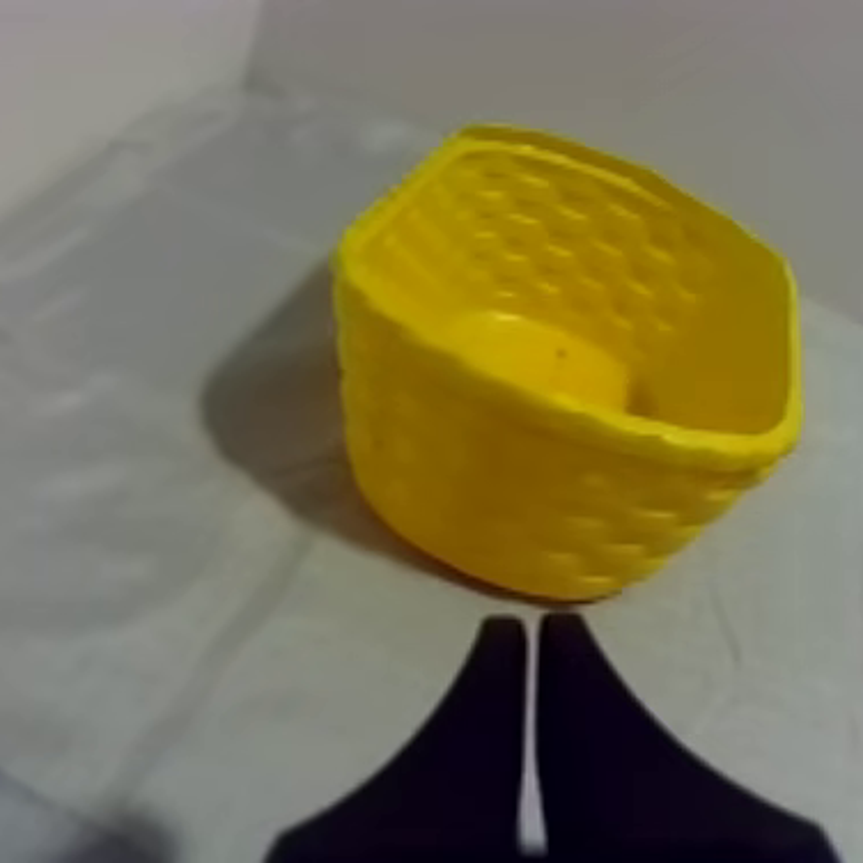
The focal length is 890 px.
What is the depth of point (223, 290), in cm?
48.5
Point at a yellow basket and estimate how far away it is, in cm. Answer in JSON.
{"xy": [568, 306], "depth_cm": 53.9}
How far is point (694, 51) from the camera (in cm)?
61.7
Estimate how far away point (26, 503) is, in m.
0.336
